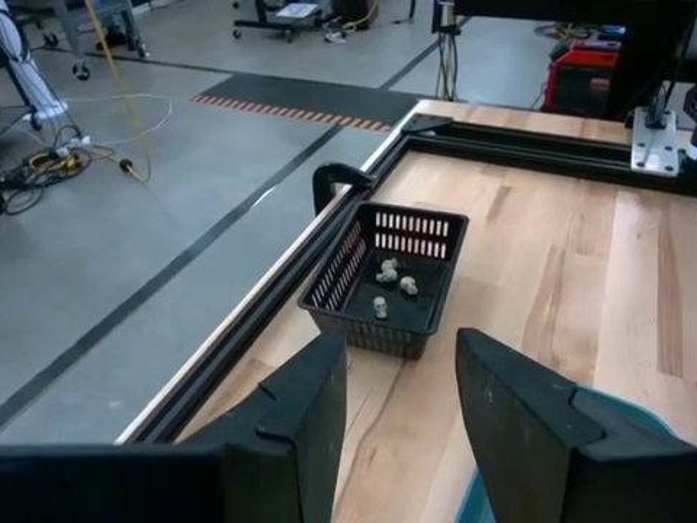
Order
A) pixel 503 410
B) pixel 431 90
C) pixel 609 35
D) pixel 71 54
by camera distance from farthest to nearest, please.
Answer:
pixel 71 54
pixel 431 90
pixel 609 35
pixel 503 410

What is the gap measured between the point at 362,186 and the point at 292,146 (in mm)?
2052

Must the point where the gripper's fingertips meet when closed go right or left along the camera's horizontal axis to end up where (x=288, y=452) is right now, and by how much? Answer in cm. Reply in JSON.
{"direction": "left", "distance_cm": 2.0}

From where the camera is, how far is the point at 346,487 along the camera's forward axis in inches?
12.25

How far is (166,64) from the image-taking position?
12.356 feet

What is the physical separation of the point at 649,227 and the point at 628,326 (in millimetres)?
158

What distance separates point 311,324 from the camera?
425 mm

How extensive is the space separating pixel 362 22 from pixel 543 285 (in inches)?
165.66

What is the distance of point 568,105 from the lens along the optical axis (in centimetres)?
237.8

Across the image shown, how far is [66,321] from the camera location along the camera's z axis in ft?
5.386

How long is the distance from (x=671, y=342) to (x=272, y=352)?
33.3 centimetres

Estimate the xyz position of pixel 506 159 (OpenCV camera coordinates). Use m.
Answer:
(0.205, -0.133, 0.606)

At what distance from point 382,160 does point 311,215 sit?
1413 mm

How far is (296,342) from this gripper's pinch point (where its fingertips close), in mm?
310

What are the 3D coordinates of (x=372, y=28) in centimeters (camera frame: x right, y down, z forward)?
(20.9, -202.7, 408.6)

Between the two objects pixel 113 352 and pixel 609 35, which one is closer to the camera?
pixel 113 352

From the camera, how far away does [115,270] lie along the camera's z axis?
6.046 ft

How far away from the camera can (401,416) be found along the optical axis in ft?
1.140

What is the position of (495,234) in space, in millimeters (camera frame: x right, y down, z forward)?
(159, -29, 503)

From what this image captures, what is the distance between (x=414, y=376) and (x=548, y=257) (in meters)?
0.200

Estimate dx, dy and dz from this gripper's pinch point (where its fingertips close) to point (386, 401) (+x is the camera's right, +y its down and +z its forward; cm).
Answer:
(1.7, 8.7, 24.9)

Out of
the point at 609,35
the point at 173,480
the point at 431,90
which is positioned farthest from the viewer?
the point at 431,90

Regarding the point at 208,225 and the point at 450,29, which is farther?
the point at 208,225

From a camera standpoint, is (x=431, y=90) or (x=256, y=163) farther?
(x=431, y=90)

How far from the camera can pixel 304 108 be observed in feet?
9.519

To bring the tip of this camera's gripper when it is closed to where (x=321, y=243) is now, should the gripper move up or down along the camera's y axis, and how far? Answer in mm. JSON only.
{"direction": "up", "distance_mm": 39}

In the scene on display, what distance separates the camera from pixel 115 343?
5.067 ft
